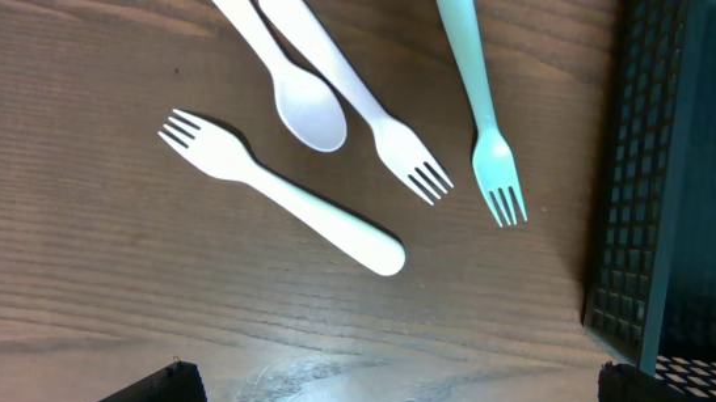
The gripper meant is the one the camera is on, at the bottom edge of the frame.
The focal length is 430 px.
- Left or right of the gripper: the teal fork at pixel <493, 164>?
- right
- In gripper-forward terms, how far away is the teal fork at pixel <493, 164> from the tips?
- 18.0 cm
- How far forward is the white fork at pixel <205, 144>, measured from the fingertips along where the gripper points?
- 17.1 cm
